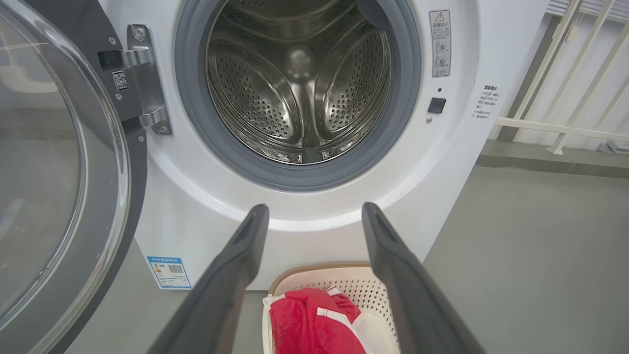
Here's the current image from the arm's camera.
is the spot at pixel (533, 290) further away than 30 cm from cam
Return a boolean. true
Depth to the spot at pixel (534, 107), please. 130.9 cm
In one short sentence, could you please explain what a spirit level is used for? A spirit level is used to check whether a surface is perfectly horizontal or vertical.
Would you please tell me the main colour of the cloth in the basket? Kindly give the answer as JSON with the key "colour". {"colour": "red"}
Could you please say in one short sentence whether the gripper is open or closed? The gripper is open.
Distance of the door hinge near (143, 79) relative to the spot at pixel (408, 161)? 42.0 cm
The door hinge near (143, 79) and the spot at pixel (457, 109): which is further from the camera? the spot at pixel (457, 109)
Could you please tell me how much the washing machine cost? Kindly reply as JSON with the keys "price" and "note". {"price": null, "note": "The photo can't show what the washing machine cost, so I can't tell."}
